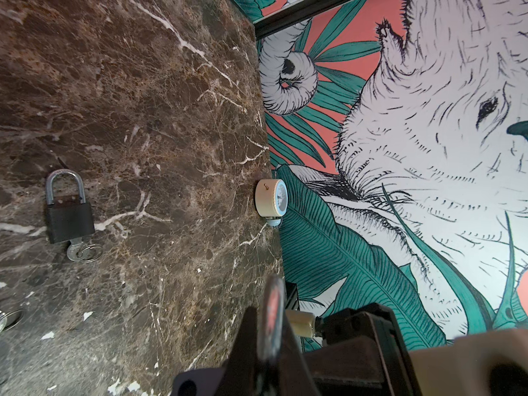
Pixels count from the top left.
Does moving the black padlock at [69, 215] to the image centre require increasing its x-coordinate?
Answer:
yes
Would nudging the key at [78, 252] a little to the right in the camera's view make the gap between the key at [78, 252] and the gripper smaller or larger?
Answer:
smaller
